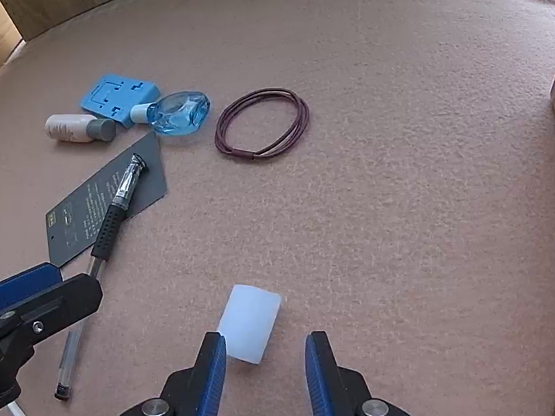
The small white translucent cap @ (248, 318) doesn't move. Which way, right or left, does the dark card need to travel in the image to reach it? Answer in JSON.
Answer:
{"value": "right"}
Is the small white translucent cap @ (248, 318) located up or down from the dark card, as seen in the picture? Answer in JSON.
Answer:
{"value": "down"}
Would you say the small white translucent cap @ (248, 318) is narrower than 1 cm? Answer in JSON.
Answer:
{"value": false}
